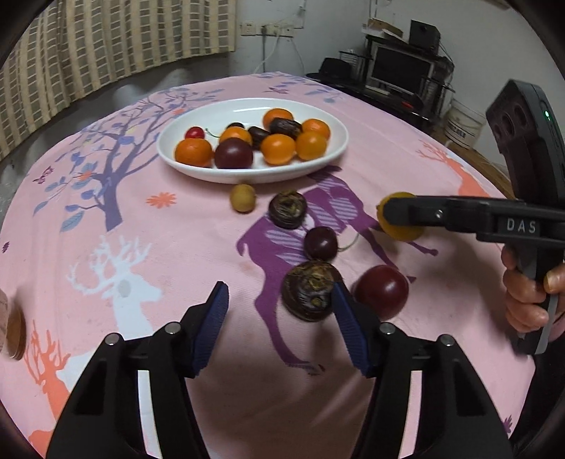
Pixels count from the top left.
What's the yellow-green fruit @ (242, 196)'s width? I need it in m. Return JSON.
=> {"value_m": 0.023}
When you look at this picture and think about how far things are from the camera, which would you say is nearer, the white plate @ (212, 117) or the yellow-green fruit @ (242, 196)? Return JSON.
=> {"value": "yellow-green fruit"}
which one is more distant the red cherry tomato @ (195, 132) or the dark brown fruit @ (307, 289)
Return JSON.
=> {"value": "red cherry tomato"}
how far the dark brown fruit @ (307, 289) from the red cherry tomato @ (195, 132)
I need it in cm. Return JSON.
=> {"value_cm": 23.7}
